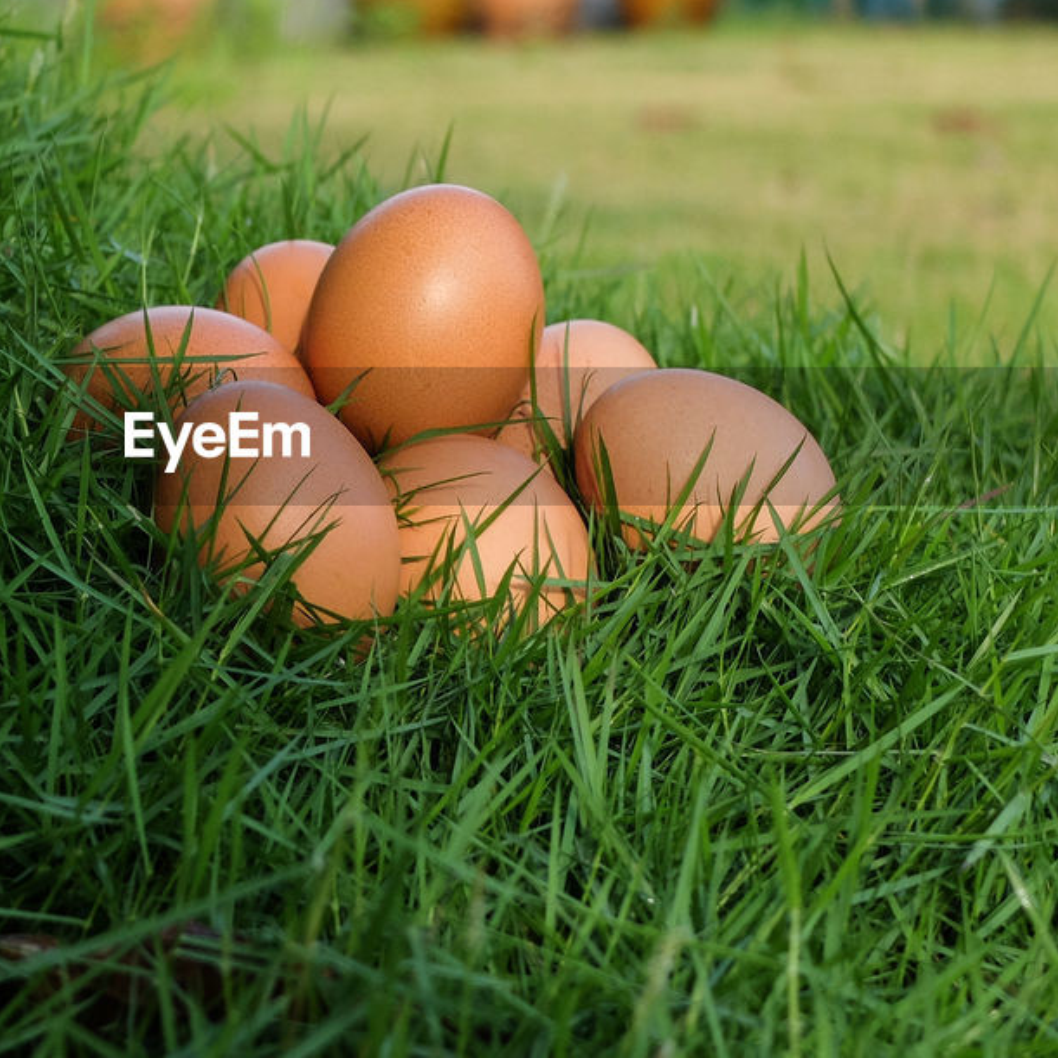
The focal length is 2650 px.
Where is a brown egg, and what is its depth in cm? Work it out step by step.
Pixel: (426, 317)
Edges: (357, 433), (492, 199)
Size in pixels = sqrt((492 - 357)^2 + (433 - 199)^2) = 270 px
True size ≈ 5.3 cm
Depth = focal length * true size / size in pixels = 2650 * 5.3 / 270 = 52.0 cm
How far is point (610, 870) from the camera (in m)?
0.44
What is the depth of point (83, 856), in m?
0.43
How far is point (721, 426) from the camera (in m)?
0.52
